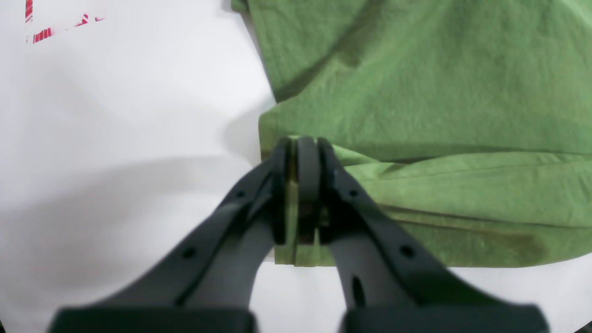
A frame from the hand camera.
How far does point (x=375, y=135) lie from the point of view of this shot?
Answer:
Roughly 202 millimeters
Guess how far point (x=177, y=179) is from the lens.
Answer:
Roughly 210 millimeters
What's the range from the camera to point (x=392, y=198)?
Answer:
Roughly 185 millimeters
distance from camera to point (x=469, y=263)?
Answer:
Roughly 198 millimeters
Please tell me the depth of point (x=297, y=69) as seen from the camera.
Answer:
Roughly 194 millimeters
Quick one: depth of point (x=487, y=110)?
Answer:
Roughly 200 millimeters
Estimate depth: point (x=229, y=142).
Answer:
Roughly 203 millimeters
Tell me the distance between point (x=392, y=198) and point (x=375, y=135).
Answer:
Roughly 52 millimeters
